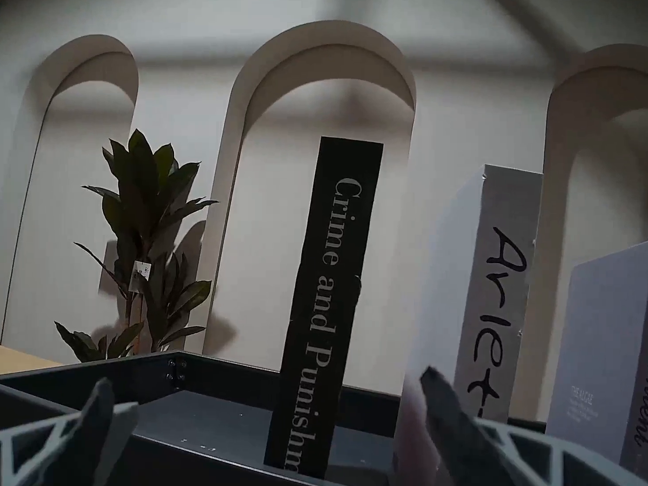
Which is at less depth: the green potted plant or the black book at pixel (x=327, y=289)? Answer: black book
